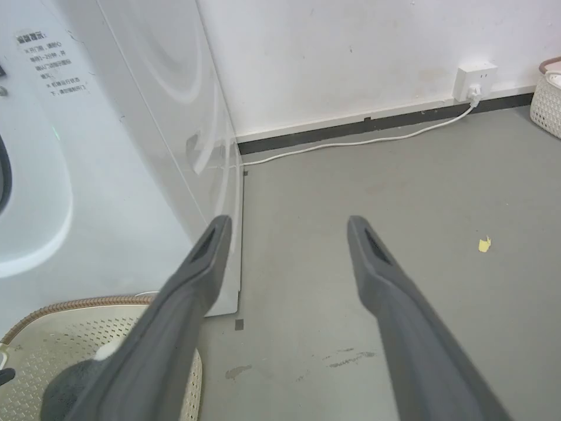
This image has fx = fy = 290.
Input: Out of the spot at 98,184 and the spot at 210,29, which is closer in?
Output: The spot at 98,184.
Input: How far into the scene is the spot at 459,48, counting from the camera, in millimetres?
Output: Its depth is about 735 mm.
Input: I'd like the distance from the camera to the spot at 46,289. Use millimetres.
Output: It's roughly 422 mm from the lens.
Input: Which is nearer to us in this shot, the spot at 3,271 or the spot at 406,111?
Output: That would be the spot at 3,271.
